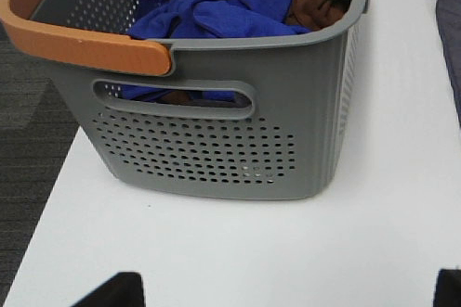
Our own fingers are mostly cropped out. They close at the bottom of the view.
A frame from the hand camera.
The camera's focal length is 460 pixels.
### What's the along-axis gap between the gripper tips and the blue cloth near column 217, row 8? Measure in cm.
43.3 centimeters

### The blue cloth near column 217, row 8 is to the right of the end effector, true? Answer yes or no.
No

